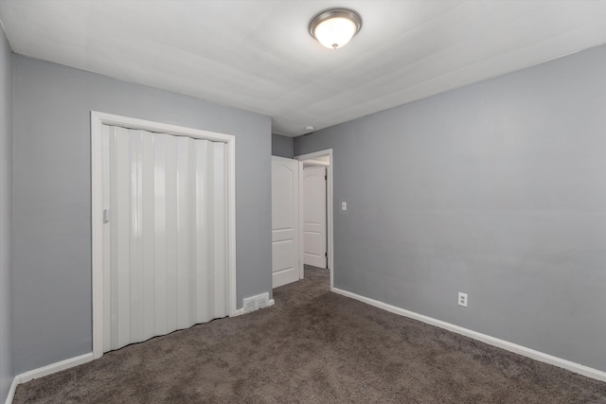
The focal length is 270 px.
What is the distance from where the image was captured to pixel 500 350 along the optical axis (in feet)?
7.66

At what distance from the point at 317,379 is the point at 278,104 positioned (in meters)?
2.65

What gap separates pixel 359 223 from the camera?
3570mm

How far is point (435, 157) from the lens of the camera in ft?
9.30

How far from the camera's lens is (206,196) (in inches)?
117

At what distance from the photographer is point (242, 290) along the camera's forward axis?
316cm

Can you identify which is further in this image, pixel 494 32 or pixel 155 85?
pixel 155 85

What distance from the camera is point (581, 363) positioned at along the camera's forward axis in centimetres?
202

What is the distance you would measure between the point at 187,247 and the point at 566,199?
11.0ft

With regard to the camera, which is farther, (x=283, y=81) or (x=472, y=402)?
(x=283, y=81)

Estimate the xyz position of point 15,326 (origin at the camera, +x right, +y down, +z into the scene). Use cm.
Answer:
(-205, 89, 193)

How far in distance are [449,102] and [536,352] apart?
2327mm

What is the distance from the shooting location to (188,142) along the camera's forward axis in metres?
2.83

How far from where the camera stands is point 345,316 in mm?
3062

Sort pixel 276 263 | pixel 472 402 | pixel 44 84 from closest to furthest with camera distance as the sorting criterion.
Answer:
pixel 472 402
pixel 44 84
pixel 276 263

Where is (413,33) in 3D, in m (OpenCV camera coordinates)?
(0.72, -1.10, 1.76)

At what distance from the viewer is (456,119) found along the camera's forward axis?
2.66 m

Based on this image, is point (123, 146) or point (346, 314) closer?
point (123, 146)

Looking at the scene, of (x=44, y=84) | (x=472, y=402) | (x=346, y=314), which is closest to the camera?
(x=472, y=402)

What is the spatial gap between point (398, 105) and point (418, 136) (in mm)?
466

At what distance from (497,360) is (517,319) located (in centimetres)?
39

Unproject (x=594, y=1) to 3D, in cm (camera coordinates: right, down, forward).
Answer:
(162, -112, 150)

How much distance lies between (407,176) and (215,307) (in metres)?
2.61
